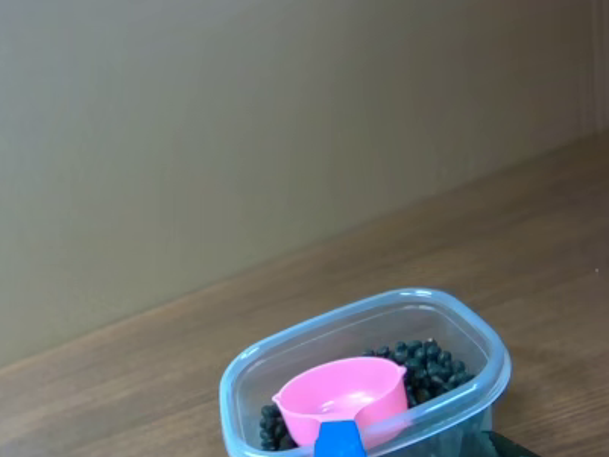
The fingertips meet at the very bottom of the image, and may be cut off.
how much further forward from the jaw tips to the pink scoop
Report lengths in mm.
166
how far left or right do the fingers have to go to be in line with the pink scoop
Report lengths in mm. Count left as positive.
-69
